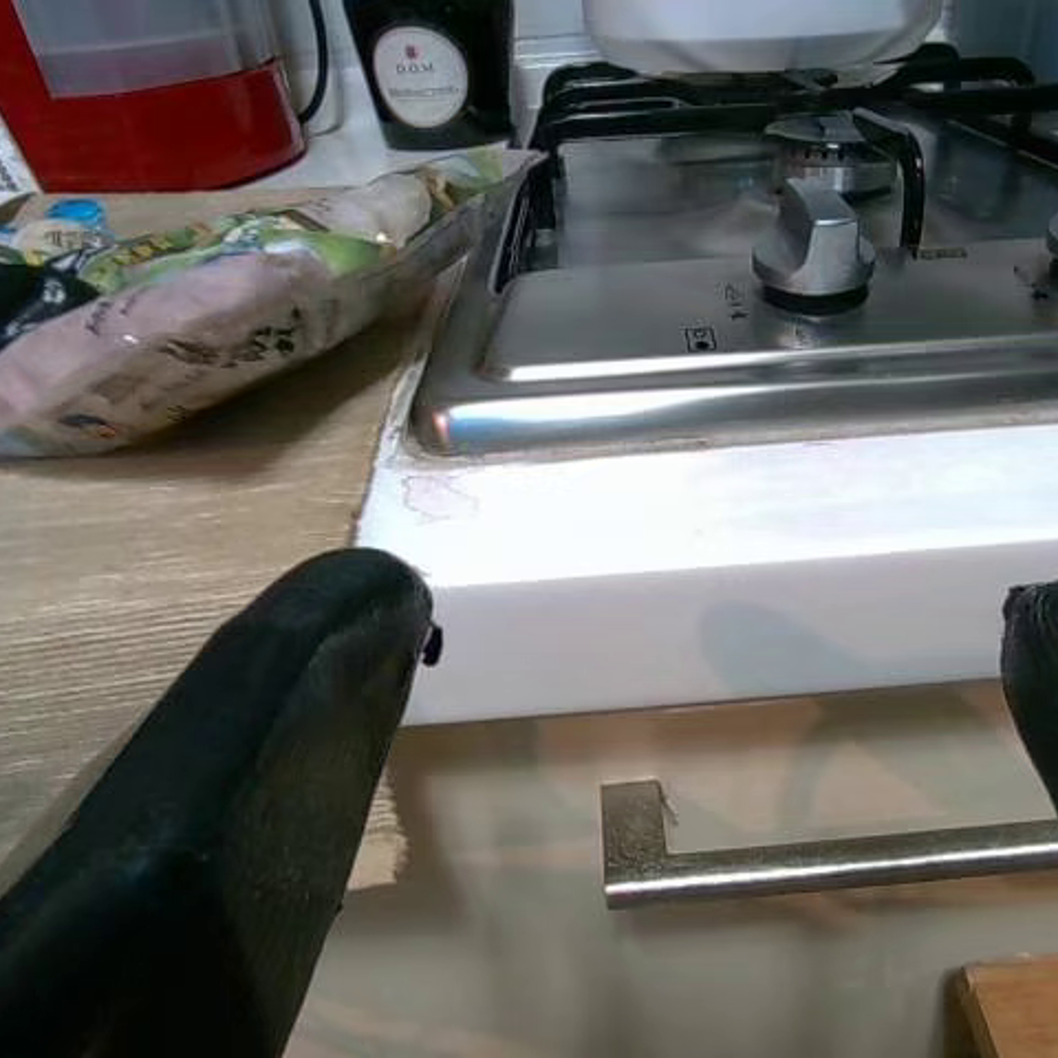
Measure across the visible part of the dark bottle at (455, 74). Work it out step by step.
Actual size: about 8.3 cm
Edge pixels: (366, 74), (508, 74)
Size in the image = 508 - 366 = 142 px
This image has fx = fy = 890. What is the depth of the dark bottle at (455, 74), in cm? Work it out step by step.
Depth = focal length * actual size / size in the image = 890 * 8.3 / 142 = 52.0 cm
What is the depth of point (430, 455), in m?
0.206
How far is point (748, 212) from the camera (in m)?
0.348
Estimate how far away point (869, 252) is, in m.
0.223
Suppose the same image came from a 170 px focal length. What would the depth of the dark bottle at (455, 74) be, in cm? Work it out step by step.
Depth = focal length * actual size / size in the image = 170 * 8.3 / 142 = 9.9 cm
